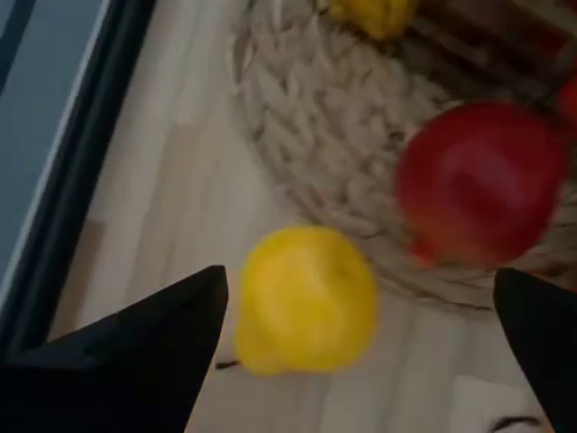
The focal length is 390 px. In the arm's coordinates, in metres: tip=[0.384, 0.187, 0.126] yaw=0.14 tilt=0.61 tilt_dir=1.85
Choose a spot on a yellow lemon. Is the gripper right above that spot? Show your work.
Yellow lemon: pixel (305, 300)
Going straight down, the gripper lands at: (371, 302)
Offset right in the picture ≈ -0.029 m
Offset up in the picture ≈ 0.000 m
Picture right, in the arm's axes = (cos(yaw), sin(yaw)) = (cos(0.14), sin(0.14)) = (0.990, 0.140)
Picture up, in the arm's axes = (-sin(yaw), cos(yaw)) = (-0.140, 0.990)
Move = offset right × picture right + offset up × picture up = -0.029 × (0.990, 0.140) + 0.000 × (-0.140, 0.990) = (-0.029, -0.004) m
New position = tip + move = (0.384, 0.187) + (-0.029, -0.004) = (0.355, 0.183) m
Length of the move = √((-0.029)² + (-0.004)²) = 0.029 m
Lined up (within 0.02 m)? 0.029 ≥ 0.02, so no
